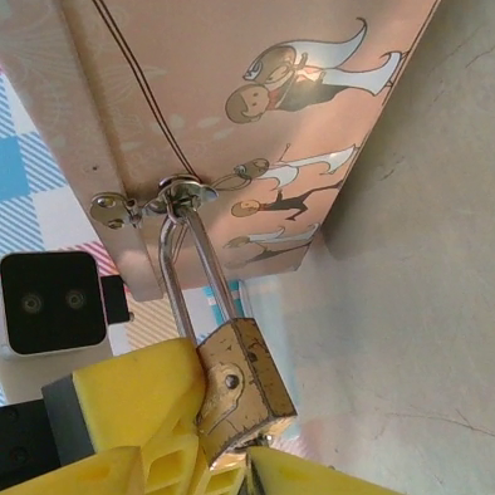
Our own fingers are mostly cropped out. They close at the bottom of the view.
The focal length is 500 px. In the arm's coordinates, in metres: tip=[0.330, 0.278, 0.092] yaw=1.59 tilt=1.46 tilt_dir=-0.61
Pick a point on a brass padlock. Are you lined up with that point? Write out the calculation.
Brass padlock: pixel (244, 391)
Going straight down, the gripper lands: right of the image
Gap right in the image: about -0.012 m
Gap up in the image: about -0.014 m
Image right, in the arm's axes = (cos(yaw), sin(yaw)) = (cos(1.59), sin(1.59)) = (-0.019, 1.000)
Image up, in the arm's axes = (-sin(yaw), cos(yaw)) = (-1.000, -0.019)
Move = gap right * image right + gap up * image up = -0.012 * (-0.019, 1.000) + (-0.014) * (-1.000, -0.019) = (0.014, -0.012) m
Goal = tip + move = (0.330, 0.278) + (0.014, -0.012) = (0.344, 0.266) m
Distance to move = sqrt(0.014^2 + (-0.012)^2) = 0.018 m
Lined up (within 0.02 m)? 0.018 < 0.02, so yes
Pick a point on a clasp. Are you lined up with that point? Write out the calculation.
Clasp: pixel (179, 196)
Going straight down, the gripper lands: right of the image
Gap right in the image: about -0.069 m
Gap up in the image: about -0.041 m
Image right, in the arm's axes = (cos(yaw), sin(yaw)) = (cos(1.59), sin(1.59)) = (-0.019, 1.000)
Image up, in the arm's axes = (-sin(yaw), cos(yaw)) = (-1.000, -0.019)
Move = gap right * image right + gap up * image up = -0.069 * (-0.019, 1.000) + (-0.041) * (-1.000, -0.019) = (0.042, -0.068) m
Goal = tip + move = (0.330, 0.278) + (0.042, -0.068) = (0.372, 0.210) m
Distance to move = sqrt(0.042^2 + (-0.068)^2) = 0.080 m
Lined up (within 0.02 m)? 0.080 >= 0.02, so no
